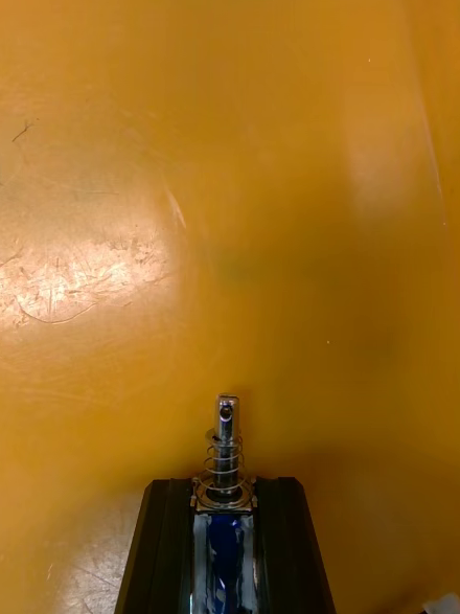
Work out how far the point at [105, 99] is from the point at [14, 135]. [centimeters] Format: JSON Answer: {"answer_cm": 2.3}
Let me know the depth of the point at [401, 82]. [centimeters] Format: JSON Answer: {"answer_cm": 9.6}
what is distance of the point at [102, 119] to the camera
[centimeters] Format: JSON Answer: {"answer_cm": 9.3}
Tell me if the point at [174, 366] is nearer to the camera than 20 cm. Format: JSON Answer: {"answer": true}
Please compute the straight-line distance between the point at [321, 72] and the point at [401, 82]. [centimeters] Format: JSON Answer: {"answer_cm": 2.0}
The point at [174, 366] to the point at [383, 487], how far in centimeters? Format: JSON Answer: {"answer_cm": 6.3}
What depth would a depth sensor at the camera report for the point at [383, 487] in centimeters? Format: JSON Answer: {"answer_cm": 10.8}
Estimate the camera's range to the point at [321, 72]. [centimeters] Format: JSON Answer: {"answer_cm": 9.5}
